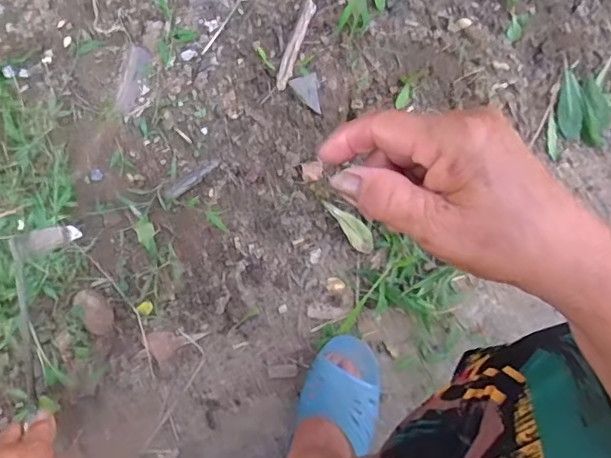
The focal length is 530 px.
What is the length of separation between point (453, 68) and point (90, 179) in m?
0.521

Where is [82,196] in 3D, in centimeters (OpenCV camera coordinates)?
(-27.5, -4.0, 61.3)

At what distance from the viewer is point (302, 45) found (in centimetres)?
67.6

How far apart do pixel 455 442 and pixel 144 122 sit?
48.2cm

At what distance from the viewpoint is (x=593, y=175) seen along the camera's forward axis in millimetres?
867

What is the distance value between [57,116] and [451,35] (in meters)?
0.550

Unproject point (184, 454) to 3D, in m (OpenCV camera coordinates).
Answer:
(-0.145, 0.263, 0.624)

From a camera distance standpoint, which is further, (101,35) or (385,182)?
(101,35)

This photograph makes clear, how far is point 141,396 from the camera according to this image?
2.074 feet

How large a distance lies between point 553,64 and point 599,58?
0.092 m

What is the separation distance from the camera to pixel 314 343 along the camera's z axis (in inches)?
27.05

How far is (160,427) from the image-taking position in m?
0.628

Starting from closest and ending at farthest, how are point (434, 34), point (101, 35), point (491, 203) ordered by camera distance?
1. point (491, 203)
2. point (101, 35)
3. point (434, 34)

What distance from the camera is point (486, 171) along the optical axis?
245 mm

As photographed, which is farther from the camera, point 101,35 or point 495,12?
point 495,12

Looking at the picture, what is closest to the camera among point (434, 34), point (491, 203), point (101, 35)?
point (491, 203)

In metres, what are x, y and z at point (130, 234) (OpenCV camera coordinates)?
(-0.218, 0.006, 0.630)

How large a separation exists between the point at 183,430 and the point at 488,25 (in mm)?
694

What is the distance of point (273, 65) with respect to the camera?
2.150ft

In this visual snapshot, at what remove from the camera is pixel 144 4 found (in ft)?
2.049

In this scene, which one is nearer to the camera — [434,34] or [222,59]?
[222,59]

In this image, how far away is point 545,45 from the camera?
82.3 centimetres
